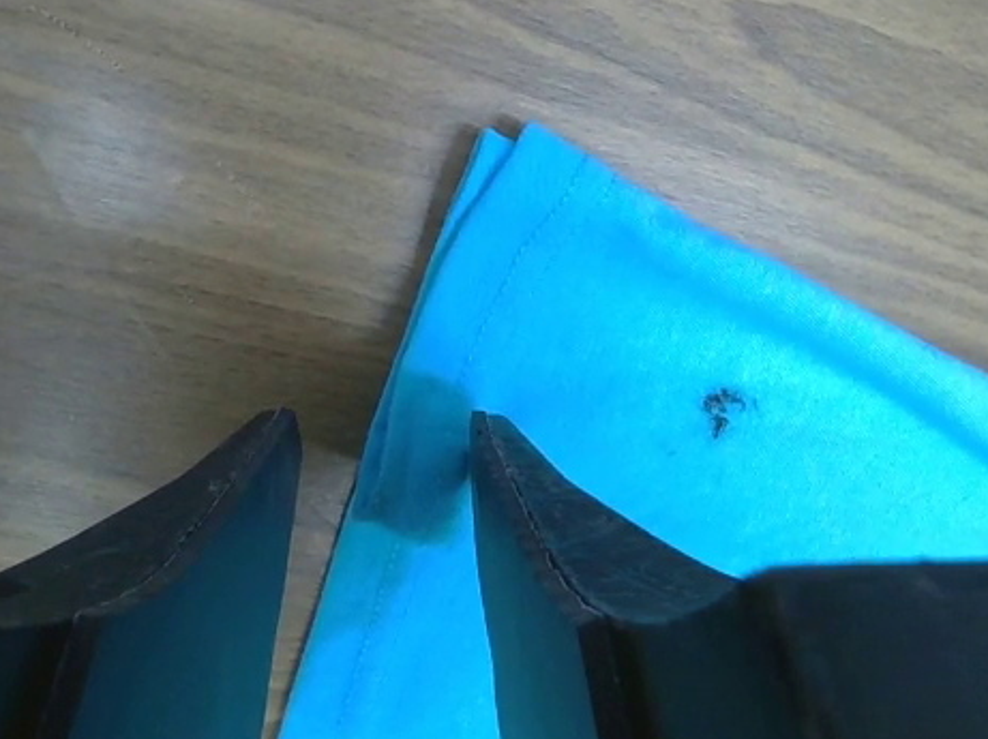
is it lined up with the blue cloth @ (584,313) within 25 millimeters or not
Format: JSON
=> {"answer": false}
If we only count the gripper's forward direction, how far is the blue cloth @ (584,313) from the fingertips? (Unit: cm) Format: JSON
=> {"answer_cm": 2.3}
